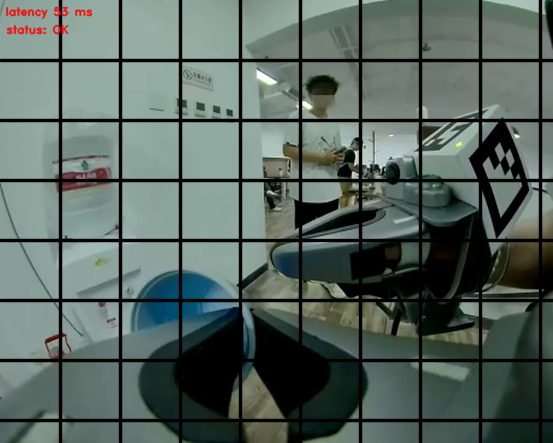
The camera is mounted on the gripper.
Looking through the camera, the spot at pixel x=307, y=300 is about 58.3 in away.
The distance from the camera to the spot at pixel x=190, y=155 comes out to 38.0 in.
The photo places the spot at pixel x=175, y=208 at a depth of 36.3 in.
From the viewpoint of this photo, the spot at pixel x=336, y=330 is 3.1 in away.
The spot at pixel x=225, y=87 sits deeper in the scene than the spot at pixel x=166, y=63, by 15.9 in.
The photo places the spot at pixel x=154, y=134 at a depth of 29.4 in.
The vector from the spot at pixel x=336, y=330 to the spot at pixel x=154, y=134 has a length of 41.4 in.
